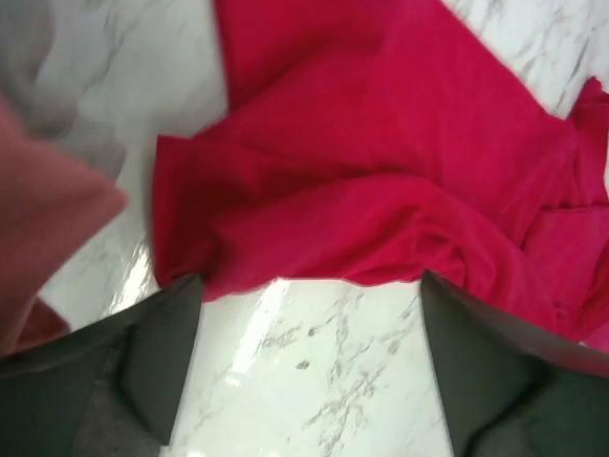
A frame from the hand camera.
Input: How far into the scene is the spot at (464, 15), counting from the camera?
(a) 18.7 cm
(b) 29.0 cm
Output: b
Input: The spot at (281, 56) vs the spot at (223, 358): is the first one nearer the camera?
(a) Yes
(b) No
Output: a
Input: Which of the spot at (516, 297) and the spot at (275, 346) is at the greater distance from the camera?
(a) the spot at (516, 297)
(b) the spot at (275, 346)
Output: a
